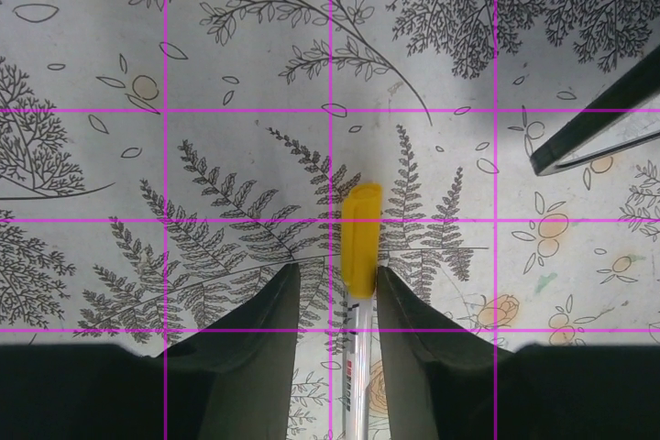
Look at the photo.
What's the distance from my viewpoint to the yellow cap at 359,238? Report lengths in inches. 5
